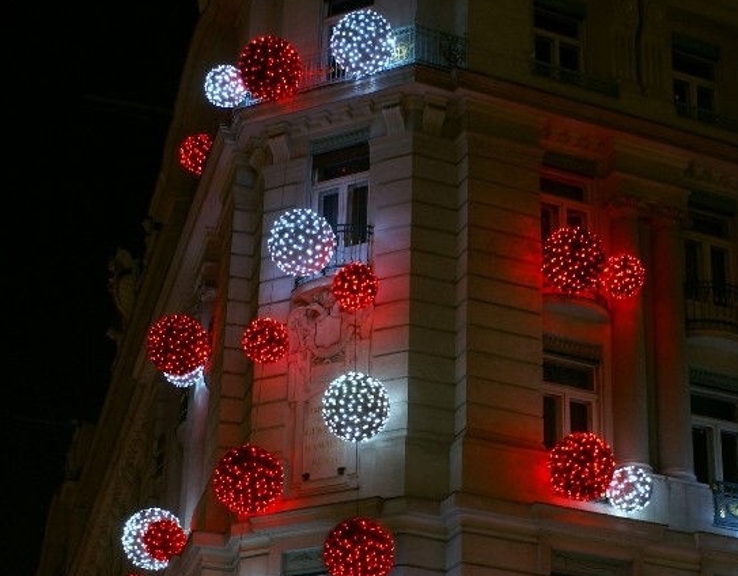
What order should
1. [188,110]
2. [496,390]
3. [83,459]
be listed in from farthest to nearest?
[83,459] → [188,110] → [496,390]

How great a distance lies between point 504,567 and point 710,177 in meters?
9.43

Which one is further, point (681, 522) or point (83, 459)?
point (83, 459)

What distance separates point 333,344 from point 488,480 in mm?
3700

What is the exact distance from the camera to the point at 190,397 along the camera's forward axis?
29456 mm

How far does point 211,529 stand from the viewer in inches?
985

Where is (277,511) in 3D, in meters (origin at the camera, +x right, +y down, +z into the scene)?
(-1.47, 3.61, 23.91)

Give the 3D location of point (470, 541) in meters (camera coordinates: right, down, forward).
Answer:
(1.56, 3.87, 22.65)

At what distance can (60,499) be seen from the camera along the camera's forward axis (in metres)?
59.0

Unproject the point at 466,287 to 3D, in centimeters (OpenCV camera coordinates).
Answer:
(163, -1, 2489)

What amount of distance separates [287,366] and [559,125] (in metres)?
6.76

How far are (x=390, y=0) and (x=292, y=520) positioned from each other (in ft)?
33.6

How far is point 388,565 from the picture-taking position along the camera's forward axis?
21805 millimetres

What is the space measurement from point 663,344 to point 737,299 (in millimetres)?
2140

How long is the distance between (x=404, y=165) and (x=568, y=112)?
3343 mm

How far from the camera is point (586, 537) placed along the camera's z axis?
23.5m

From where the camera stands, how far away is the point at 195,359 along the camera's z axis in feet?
88.8

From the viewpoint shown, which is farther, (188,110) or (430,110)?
(188,110)

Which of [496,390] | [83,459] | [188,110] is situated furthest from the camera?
[83,459]

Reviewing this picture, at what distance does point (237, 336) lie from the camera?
2638cm

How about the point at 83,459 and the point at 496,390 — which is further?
the point at 83,459

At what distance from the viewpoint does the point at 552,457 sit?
23465 millimetres

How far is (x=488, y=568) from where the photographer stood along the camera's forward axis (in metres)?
22.6
